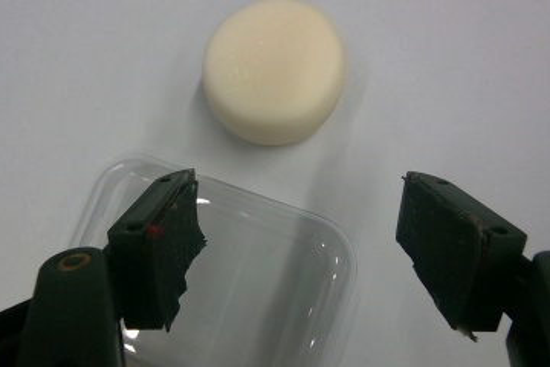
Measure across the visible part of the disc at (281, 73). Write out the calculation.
Actual size ~ 6.3 cm
Opposite edges: (202, 73), (344, 73)
Size in pixels = 344 - 202 = 142 px
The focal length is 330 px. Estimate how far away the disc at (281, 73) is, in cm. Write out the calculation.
Depth = focal length * actual size / size in pixels = 330 * 6.3 / 142 = 14.6 cm
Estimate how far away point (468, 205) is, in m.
0.08
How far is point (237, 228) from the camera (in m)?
0.17
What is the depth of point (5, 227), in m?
0.18
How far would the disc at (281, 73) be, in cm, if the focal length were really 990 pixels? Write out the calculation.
Depth = focal length * actual size / size in pixels = 990 * 6.3 / 142 = 43.9 cm
